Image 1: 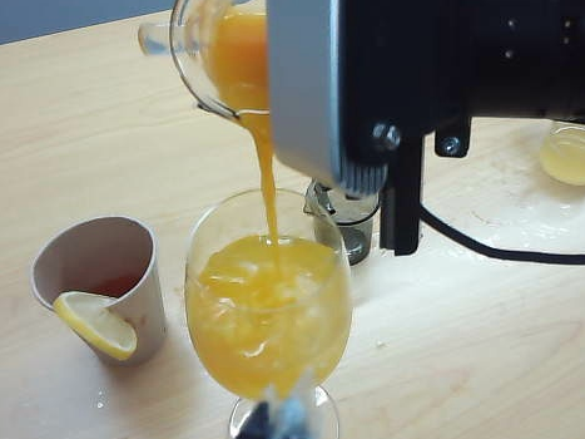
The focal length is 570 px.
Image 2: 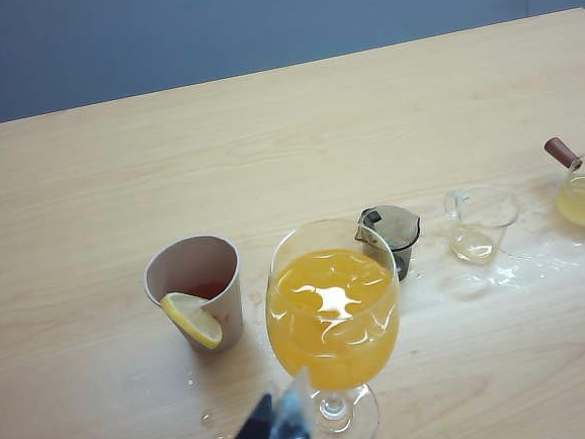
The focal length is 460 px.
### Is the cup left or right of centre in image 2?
right

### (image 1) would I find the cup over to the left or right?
left

